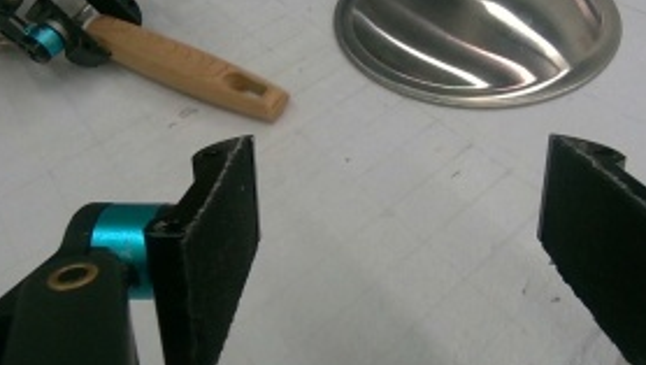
1. I need to know which of the point at (x=96, y=156) and the point at (x=291, y=298) is farther from the camera. Tell me briefly.
That's the point at (x=96, y=156).
2. Camera-to-handle near (x=187, y=68) range (mm)? Roughly is fine. Tell me briefly.
That's 235 mm.
3. Calculate the distance from the point at (x=291, y=298) to the handle near (x=187, y=68). Measure in mm. Roughly is fine. Tell me briefly.
Close to 122 mm.
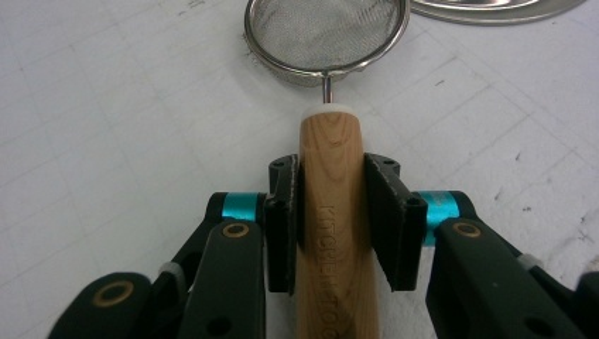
4. I need to know which of the strainer near (x=325, y=33) and the point at (x=51, y=294) is farther from the camera. Tell me briefly.
That's the strainer near (x=325, y=33).
5. Camera-to-pale wooden handle near (x=334, y=212) range (mm)? Roughly is fine. Tell me briefly.
That's 82 mm.
6. Calculate the distance from the pale wooden handle near (x=334, y=212) to the strainer near (x=325, y=33). Measure in mm. Roughly is fine. Tell me briefly.
Close to 94 mm.
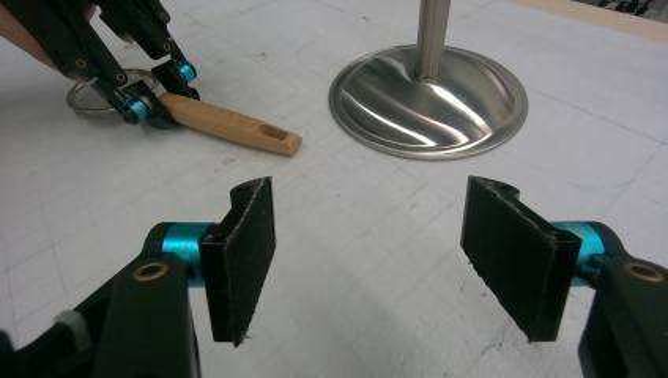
7. I need to know which of the point at (x=399, y=172) and the point at (x=81, y=163) is farther from the camera. Tell me briefly.
That's the point at (x=81, y=163).
8. Camera-to-handle near (x=229, y=125) range (mm)? Roughly is fine. Tell me briefly.
That's 235 mm.
9. Calculate the distance from the handle near (x=229, y=125) to the point at (x=497, y=163). Measure in mm. Roughly is fine. Tell me briefly.
Close to 177 mm.
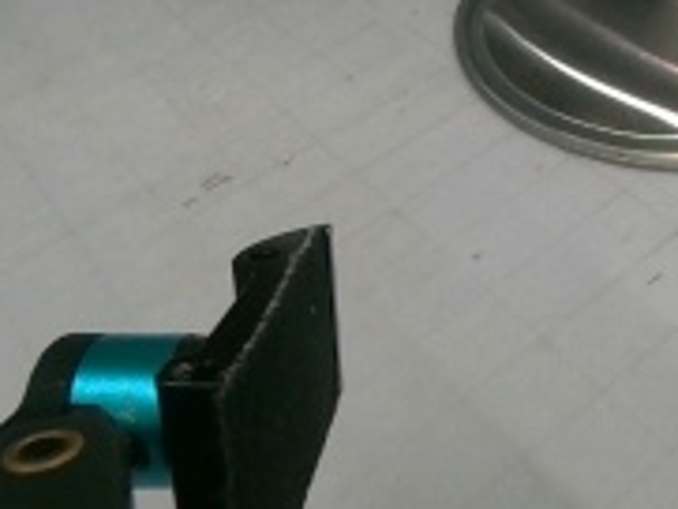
10. I need to know which of the point at (x=24, y=211) and the point at (x=515, y=342) is farther from the camera. Tell me briefly.
That's the point at (x=24, y=211).
11. Camera-to-point at (x=346, y=406) range (mm)? Roughly is fine. Tell me briefly.
That's 184 mm.
12. Calculate the distance from the point at (x=24, y=211) to the point at (x=515, y=342). Measure in mm. Roughly is fine. Tell me briefly.
Close to 152 mm.
